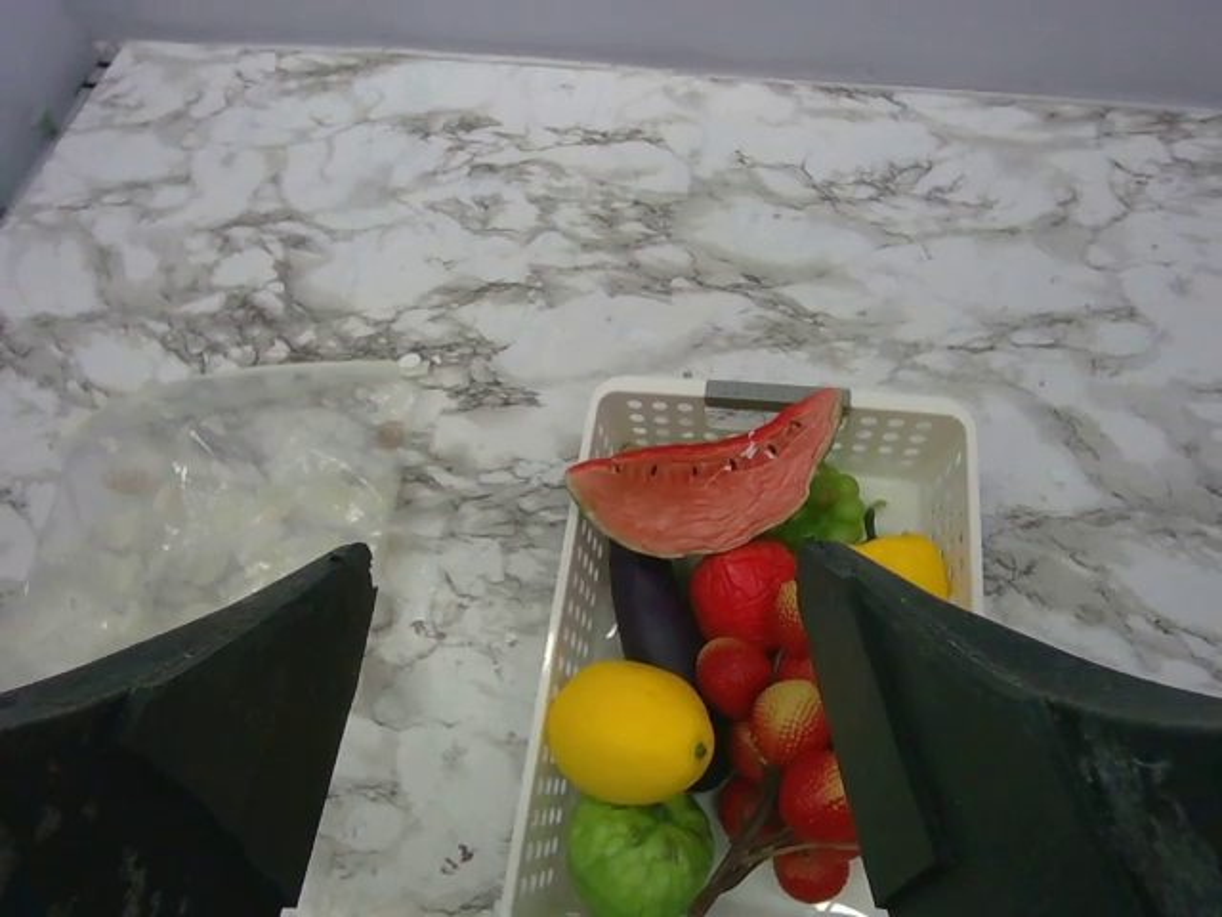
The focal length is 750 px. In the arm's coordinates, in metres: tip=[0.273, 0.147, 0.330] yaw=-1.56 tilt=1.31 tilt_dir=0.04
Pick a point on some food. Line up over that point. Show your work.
Food: at (690, 497)
Going straight down, the gripper lands at: (666, 704)
Error right in the picture ≈ 0.015 m
Error up in the picture ≈ 0.108 m
Picture right, in the arm's axes = (cos(yaw), sin(yaw)) = (cos(-1.56), sin(-1.56)) = (0.011, -1.000)
Picture up, in the arm's axes = (-sin(yaw), cos(yaw)) = (1.000, 0.011)
Move = error right × picture right + error up × picture up = 0.015 × (0.011, -1.000) + 0.108 × (1.000, 0.011) = (0.108, -0.014) m
Goal = tip + move = (0.273, 0.147) + (0.108, -0.014) = (0.381, 0.133) m
Distance to move = √(0.108² + (-0.014)²) = 0.109 m
Lined up to begin with (within 0.02 m)? 0.109 ≥ 0.02, so no
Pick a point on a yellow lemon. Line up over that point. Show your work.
Yellow lemon: at (631, 730)
Going straight down, the gripper lands at: (666, 704)
Error right in the picture ≈ -0.016 m
Error up in the picture ≈ -0.011 m
Picture right, in the arm's axes = (cos(yaw), sin(yaw)) = (cos(-1.56), sin(-1.56)) = (0.011, -1.000)
Picture up, in the arm's axes = (-sin(yaw), cos(yaw)) = (1.000, 0.011)
Move = error right × picture right + error up × picture up = -0.016 × (0.011, -1.000) + (-0.011) × (1.000, 0.011) = (-0.011, 0.016) m
Goal = tip + move = (0.273, 0.147) + (-0.011, 0.016) = (0.262, 0.163) m
Distance to move = √((-0.011)² + 0.016²) = 0.019 m
Lined up to begin with (within 0.02 m)? 0.019 < 0.02, so yes
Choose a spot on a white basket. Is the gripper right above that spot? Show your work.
White basket: at (905, 444)
Going straight down, the gripper lands at: (666, 704)
Error right in the picture ≈ 0.141 m
Error up in the picture ≈ 0.148 m
Picture right, in the arm's axes = (cos(yaw), sin(yaw)) = (cos(-1.56), sin(-1.56)) = (0.011, -1.000)
Picture up, in the arm's axes = (-sin(yaw), cos(yaw)) = (1.000, 0.011)
Move = error right × picture right + error up × picture up = 0.141 × (0.011, -1.000) + 0.148 × (1.000, 0.011) = (0.150, -0.139) m
Goal = tip + move = (0.273, 0.147) + (0.150, -0.139) = (0.423, 0.008) m
Distance to move = √(0.150² + (-0.139)²) = 0.205 m
Lined up (within 0.02 m)? 0.205 ≥ 0.02, so no
